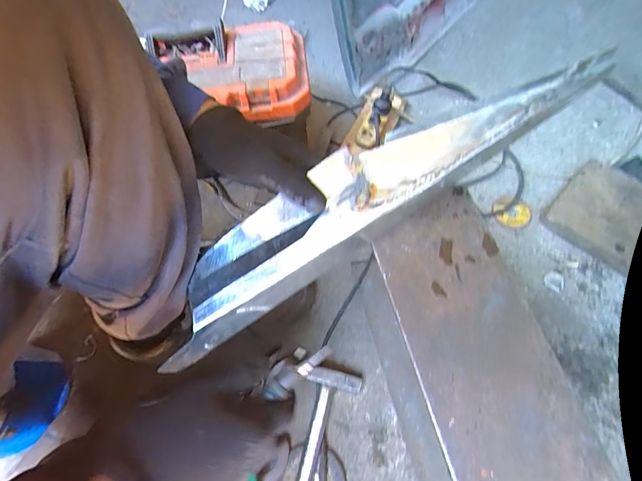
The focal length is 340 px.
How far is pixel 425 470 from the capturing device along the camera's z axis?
0.475 meters

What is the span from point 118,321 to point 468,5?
44.70 inches

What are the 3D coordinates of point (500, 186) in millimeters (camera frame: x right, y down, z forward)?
(351, -105, 670)

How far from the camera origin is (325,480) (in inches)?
18.63

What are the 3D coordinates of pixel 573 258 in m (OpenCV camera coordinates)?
(0.444, 0.032, 0.604)

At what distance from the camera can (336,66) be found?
78.5 centimetres

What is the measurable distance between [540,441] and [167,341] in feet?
1.371

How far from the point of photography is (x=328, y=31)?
799 mm

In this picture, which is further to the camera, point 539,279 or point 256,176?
point 539,279

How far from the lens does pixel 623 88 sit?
747mm

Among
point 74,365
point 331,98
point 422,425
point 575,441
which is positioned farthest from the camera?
point 331,98

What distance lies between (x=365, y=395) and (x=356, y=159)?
0.375 meters

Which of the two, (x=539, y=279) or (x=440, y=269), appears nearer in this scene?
(x=440, y=269)

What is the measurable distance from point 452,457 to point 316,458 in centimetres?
26.0

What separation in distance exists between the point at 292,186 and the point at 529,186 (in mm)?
561

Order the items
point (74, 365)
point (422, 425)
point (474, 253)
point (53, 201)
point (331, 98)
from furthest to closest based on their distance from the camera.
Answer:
point (331, 98) > point (74, 365) > point (422, 425) > point (474, 253) > point (53, 201)

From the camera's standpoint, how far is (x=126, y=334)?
1.243 ft

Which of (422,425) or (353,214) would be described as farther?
(422,425)

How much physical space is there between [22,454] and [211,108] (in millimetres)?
624

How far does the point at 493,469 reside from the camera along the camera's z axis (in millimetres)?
273

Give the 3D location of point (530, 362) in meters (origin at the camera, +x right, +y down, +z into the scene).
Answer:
(0.184, 0.107, 0.302)

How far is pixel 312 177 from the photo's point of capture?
0.313 m

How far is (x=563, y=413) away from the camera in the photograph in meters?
0.285
